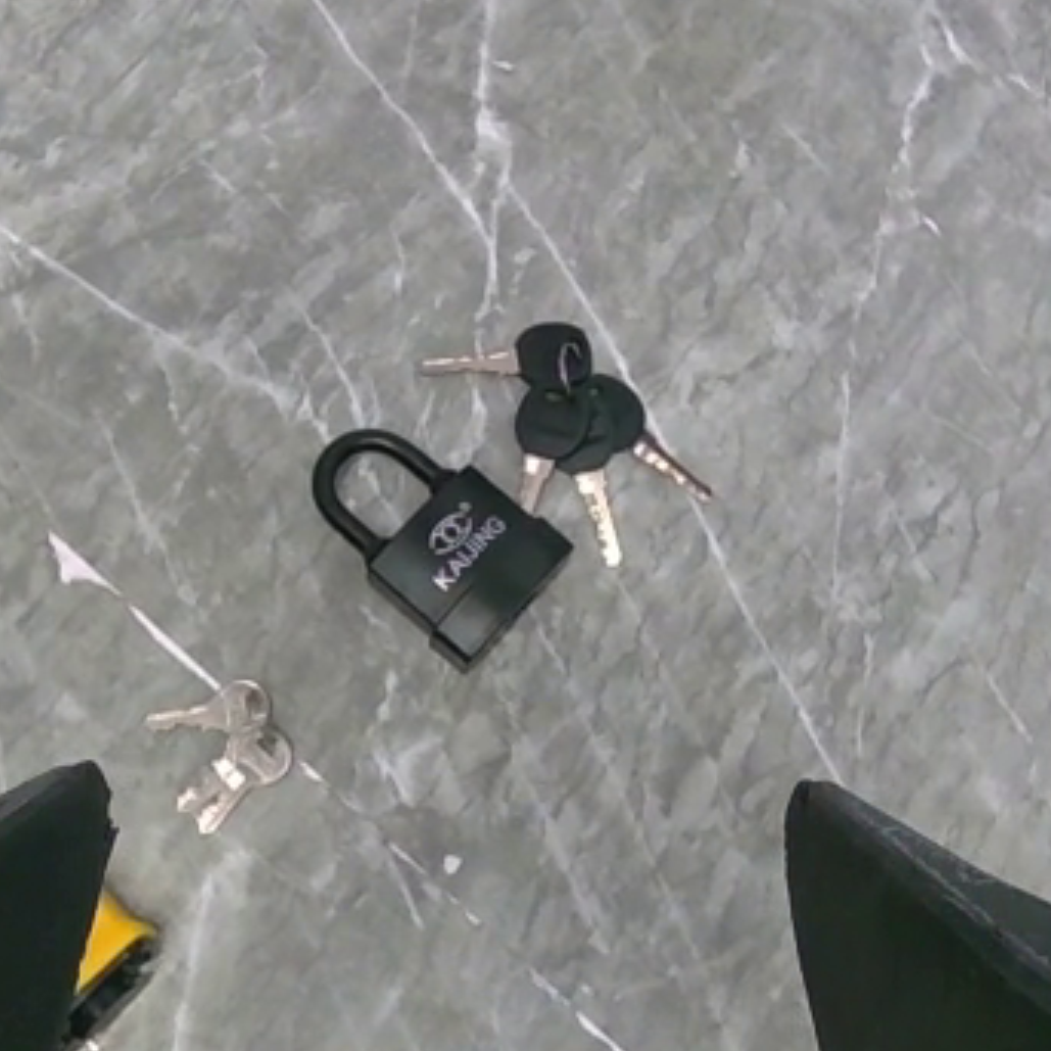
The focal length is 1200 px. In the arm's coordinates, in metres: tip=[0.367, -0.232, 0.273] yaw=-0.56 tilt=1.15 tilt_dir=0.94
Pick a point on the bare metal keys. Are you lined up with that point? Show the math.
Bare metal keys: pixel (231, 752)
Where the gripper would land if it went straight down: (349, 916)
Error right in the image ≈ -0.042 m
Error up in the image ≈ 0.053 m
Image right, in the arm's axes = (cos(yaw), sin(yaw)) = (cos(-0.56), sin(-0.56)) = (0.847, -0.531)
Image up, in the arm's axes = (-sin(yaw), cos(yaw)) = (0.531, 0.847)
Move = error right · image right + error up · image up = -0.042 · (0.847, -0.531) + 0.053 · (0.531, 0.847) = (-0.007, 0.067) m
Target = tip + move = (0.367, -0.232) + (-0.007, 0.067) = (0.360, -0.165) m
Distance to move = √((-0.007)² + 0.067²) = 0.067 m
Lined up (within 0.02 m)? 0.067 ≥ 0.02, so no
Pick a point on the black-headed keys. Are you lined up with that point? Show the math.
Black-headed keys: pixel (577, 427)
Where the gripper would land if it went straight down: (349, 916)
Error right in the image ≈ 0.073 m
Error up in the image ≈ 0.173 m
Image right, in the arm's axes = (cos(yaw), sin(yaw)) = (cos(-0.56), sin(-0.56)) = (0.847, -0.531)
Image up, in the arm's axes = (-sin(yaw), cos(yaw)) = (0.531, 0.847)
Move = error right · image right + error up · image up = 0.073 · (0.847, -0.531) + 0.173 · (0.531, 0.847) = (0.154, 0.108) m
Target = tip + move = (0.367, -0.232) + (0.154, 0.108) = (0.521, -0.124) m
Distance to move = √(0.154² + 0.108²) = 0.188 m
Lined up (within 0.02 m)? 0.188 ≥ 0.02, so no
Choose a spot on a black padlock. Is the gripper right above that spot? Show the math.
Black padlock: pixel (473, 571)
Where the gripper would land if it went straight down: (349, 916)
Error right in the image ≈ 0.035 m
Error up in the image ≈ 0.113 m
Image right, in the arm's axes = (cos(yaw), sin(yaw)) = (cos(-0.56), sin(-0.56)) = (0.847, -0.531)
Image up, in the arm's axes = (-sin(yaw), cos(yaw)) = (0.531, 0.847)
Move = error right · image right + error up · image up = 0.035 · (0.847, -0.531) + 0.113 · (0.531, 0.847) = (0.090, 0.077) m
Target = tip + move = (0.367, -0.232) + (0.090, 0.077) = (0.457, -0.155) m
Distance to move = √(0.090² + 0.077²) = 0.118 m
Lined up (within 0.02 m)? 0.118 ≥ 0.02, so no
